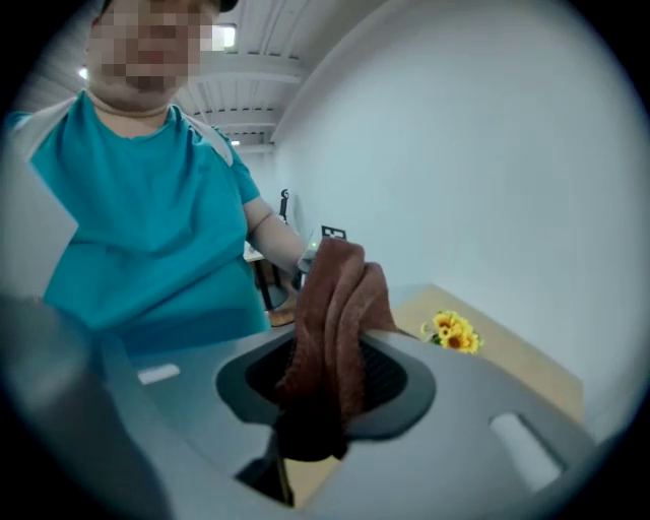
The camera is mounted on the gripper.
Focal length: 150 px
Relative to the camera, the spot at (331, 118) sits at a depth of 46.0 inches.
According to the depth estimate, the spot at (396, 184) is 33.6 inches from the camera.
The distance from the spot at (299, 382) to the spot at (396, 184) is 40.8 inches.
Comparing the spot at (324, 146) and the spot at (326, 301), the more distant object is the spot at (324, 146).
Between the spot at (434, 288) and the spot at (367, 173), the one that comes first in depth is the spot at (434, 288).
